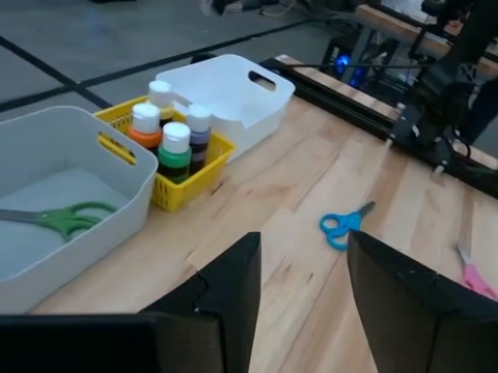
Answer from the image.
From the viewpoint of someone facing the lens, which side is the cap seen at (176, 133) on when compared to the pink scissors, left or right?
right

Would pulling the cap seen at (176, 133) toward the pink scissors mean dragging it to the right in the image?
yes

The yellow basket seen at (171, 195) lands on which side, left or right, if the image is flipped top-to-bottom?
left

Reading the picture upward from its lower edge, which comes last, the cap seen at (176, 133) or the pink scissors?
the cap

